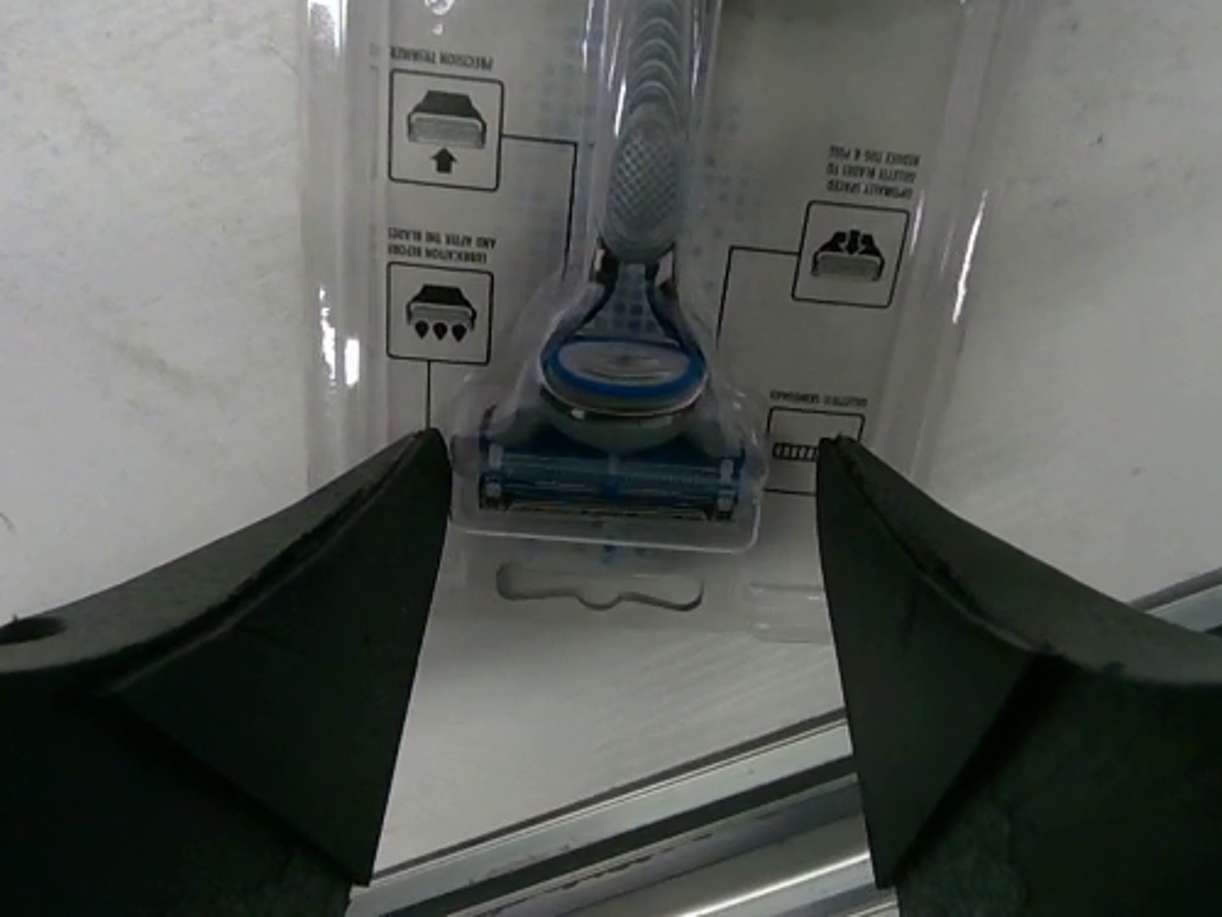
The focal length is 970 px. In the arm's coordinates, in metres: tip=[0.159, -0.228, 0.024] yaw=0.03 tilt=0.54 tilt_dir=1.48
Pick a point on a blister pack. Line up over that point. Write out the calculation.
Blister pack: at (663, 13)
Where the gripper would land: (634, 451)
Offset right in the picture ≈ 0.004 m
Offset up in the picture ≈ 0.065 m
Picture right, in the arm's axes = (cos(yaw), sin(yaw)) = (cos(0.03), sin(0.03)) = (1.000, 0.030)
Picture up, in the arm's axes = (-sin(yaw), cos(yaw)) = (-0.030, 1.000)
Move = offset right × picture right + offset up × picture up = 0.004 × (1.000, 0.030) + 0.065 × (-0.030, 1.000) = (0.002, 0.065) m
Target = tip + move = (0.159, -0.228) + (0.002, 0.065) = (0.161, -0.163) m
Distance to move = √(0.002² + 0.065²) = 0.065 m
Lined up already (within 0.02 m)? 0.065 ≥ 0.02, so no
